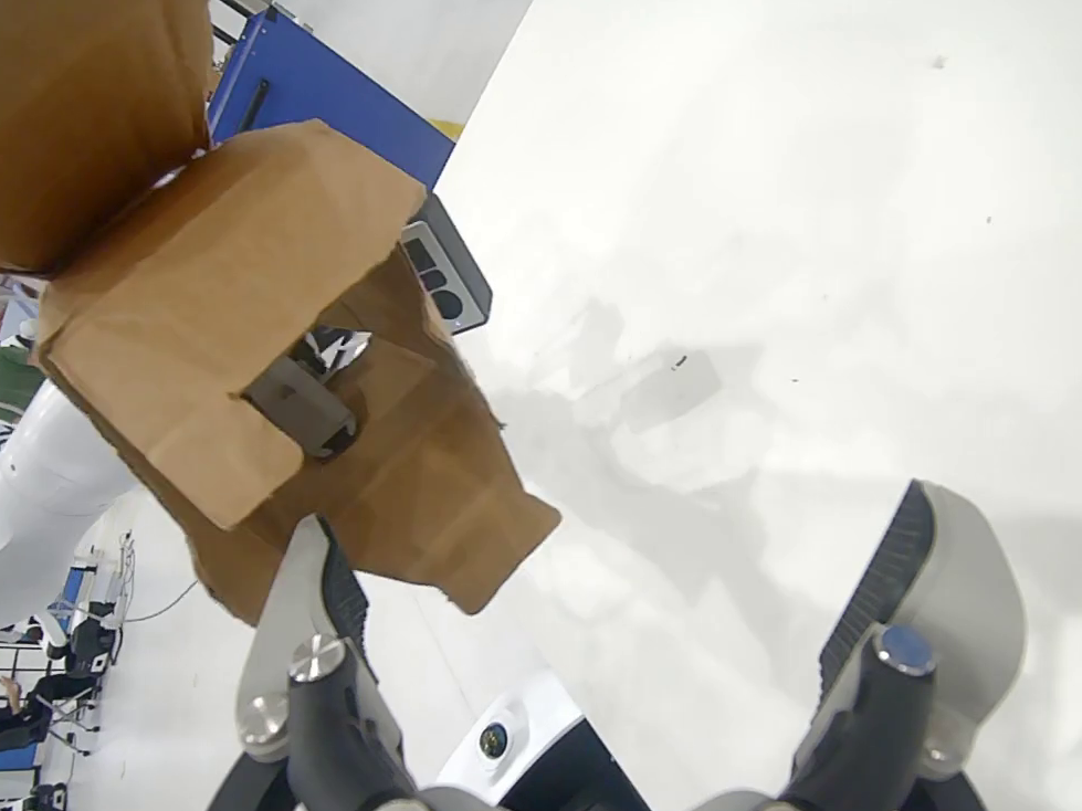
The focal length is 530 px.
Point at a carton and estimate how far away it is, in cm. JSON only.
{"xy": [188, 278], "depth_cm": 10.4}
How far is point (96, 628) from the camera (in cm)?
393.9
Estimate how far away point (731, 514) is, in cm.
28.9
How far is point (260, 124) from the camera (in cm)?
112.2
